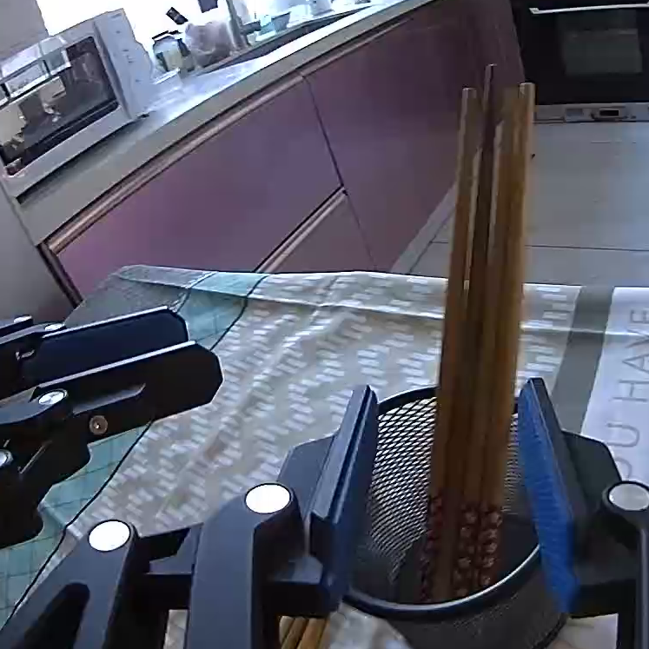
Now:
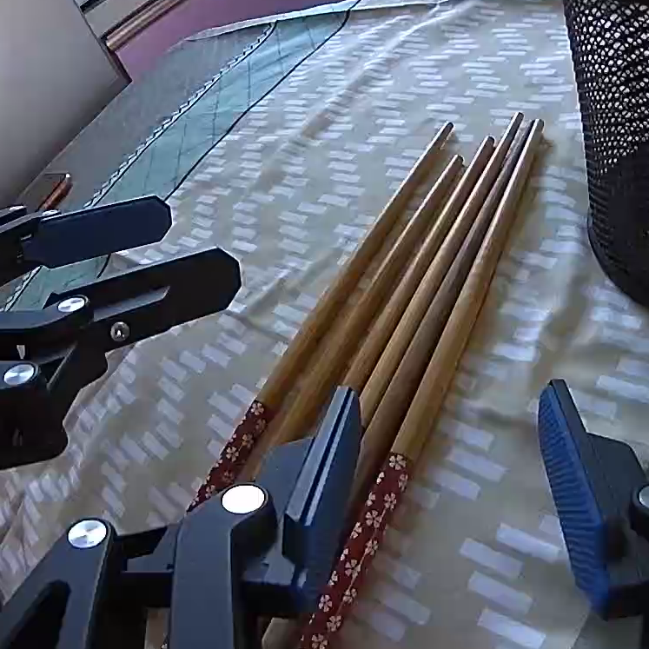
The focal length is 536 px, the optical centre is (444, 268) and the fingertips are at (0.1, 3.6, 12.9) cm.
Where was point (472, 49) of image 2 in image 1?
[338, 377]
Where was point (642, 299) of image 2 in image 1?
out of view
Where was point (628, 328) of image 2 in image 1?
out of view
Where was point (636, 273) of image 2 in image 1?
[417, 629]
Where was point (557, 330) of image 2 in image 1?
out of view
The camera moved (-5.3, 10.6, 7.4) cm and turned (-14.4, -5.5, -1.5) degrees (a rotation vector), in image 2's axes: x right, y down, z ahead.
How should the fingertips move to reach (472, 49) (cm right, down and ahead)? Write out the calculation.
Same point in image 1: (338, 377)
Lens distortion: too large to triangulate
Depth by eye ≈ 28.3 cm
Right of the camera ≈ 1.6 cm
Down from the camera ≈ -12.4 cm
Offset = (right, down, depth) - fingertips = (1.6, -12.4, 28.3) - (0.1, 3.6, 12.9) = (1.5, -16.0, 15.4) cm
Would the fingertips close on that exact spot? no
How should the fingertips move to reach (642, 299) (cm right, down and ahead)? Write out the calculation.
Same point in image 1: out of view, so can't triangulate
Depth by eye ≈ 14.9 cm
Right of the camera ≈ 5.8 cm
Down from the camera ≈ 0.9 cm
Offset = (right, down, depth) - fingertips = (5.8, 0.9, 14.9) - (0.1, 3.6, 12.9) = (5.7, -2.7, 2.0) cm
Would the fingertips close on that exact spot? no
